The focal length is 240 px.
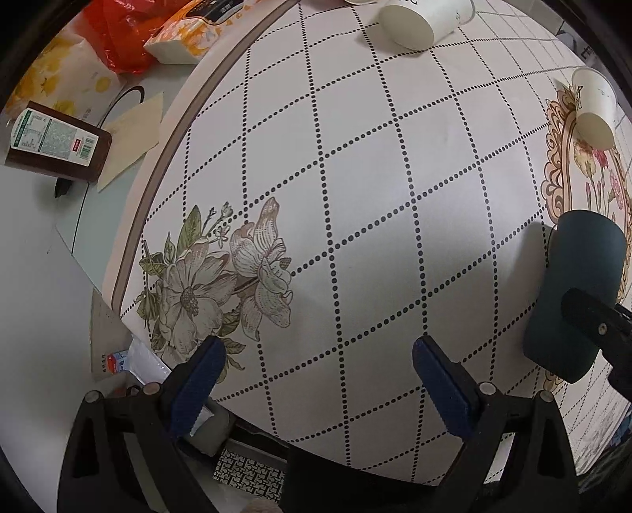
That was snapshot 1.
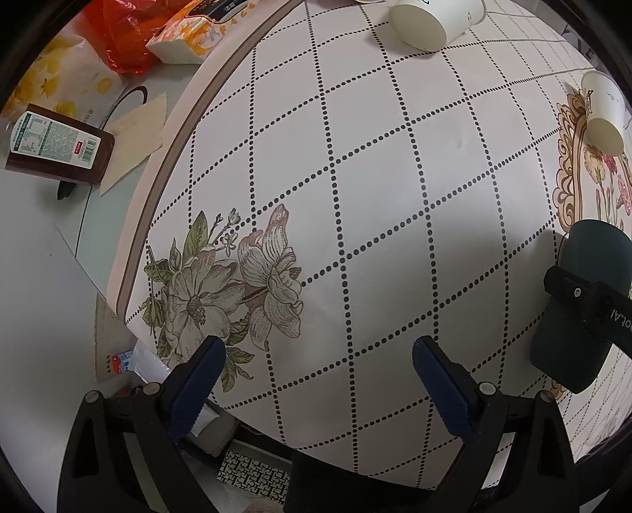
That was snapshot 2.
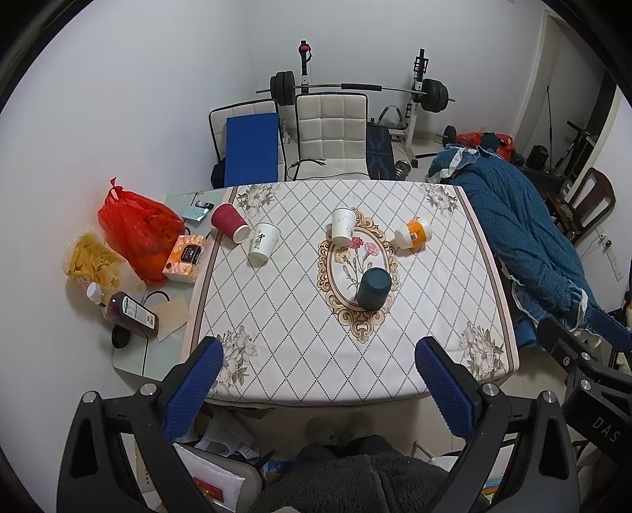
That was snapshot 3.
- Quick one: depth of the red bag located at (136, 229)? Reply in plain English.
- Close to 541 mm.
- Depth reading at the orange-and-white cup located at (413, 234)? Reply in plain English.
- 602 mm or so.
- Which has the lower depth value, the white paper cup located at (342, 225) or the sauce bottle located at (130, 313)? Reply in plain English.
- Closer: the sauce bottle
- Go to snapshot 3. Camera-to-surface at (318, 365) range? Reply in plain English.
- The surface at (318, 365) sits about 509 mm away.
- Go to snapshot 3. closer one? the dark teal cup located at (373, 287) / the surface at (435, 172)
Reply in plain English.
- I'd say the dark teal cup located at (373, 287).
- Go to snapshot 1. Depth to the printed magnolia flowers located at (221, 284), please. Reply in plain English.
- That's 167 mm.
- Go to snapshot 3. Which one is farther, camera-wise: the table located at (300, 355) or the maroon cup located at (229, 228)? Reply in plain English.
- It's the maroon cup.
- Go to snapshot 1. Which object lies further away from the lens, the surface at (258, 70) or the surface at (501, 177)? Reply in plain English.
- The surface at (258, 70) is further away.
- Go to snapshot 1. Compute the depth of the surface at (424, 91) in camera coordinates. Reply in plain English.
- I'd say 139 mm.
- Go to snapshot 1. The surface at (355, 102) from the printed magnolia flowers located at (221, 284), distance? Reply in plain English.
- About 168 mm apart.
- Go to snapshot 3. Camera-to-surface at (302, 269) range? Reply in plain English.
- Somewhere near 637 mm.
